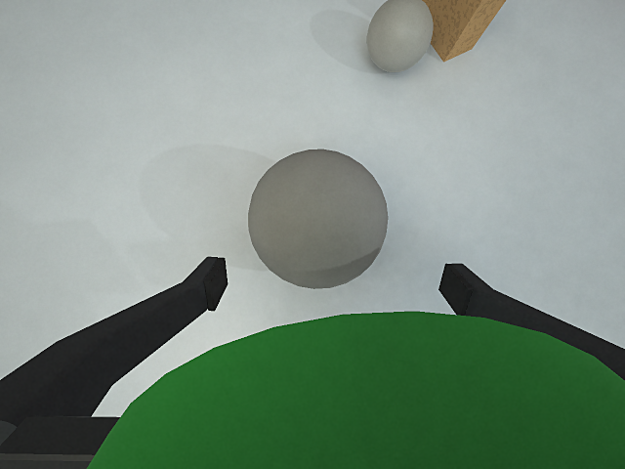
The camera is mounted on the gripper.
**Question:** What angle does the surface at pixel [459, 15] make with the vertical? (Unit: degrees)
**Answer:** approximately 0°

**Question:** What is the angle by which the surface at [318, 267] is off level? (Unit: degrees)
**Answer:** approximately 50°

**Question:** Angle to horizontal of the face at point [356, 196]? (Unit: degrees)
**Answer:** approximately 23°

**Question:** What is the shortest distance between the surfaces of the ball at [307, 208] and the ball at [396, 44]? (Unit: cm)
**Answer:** approximately 8.2 centimeters

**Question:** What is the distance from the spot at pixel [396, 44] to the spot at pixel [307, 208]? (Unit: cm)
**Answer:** approximately 12.9 centimeters

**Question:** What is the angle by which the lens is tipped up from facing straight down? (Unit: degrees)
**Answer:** approximately 11°

